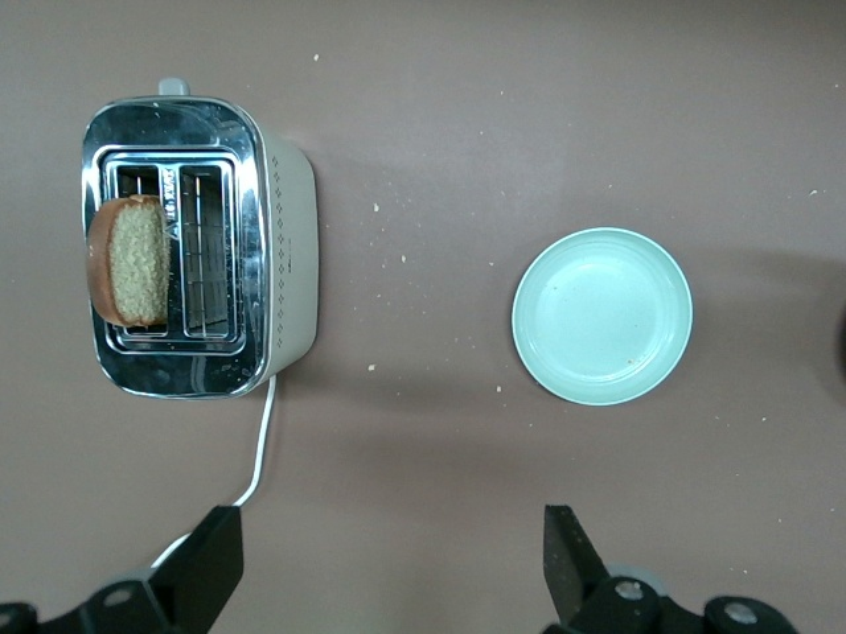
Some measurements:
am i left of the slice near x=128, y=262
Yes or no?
no
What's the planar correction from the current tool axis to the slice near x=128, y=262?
Move 0.220 m to the left and 0.089 m up.
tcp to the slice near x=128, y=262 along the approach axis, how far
About 0.236 m, forward only.
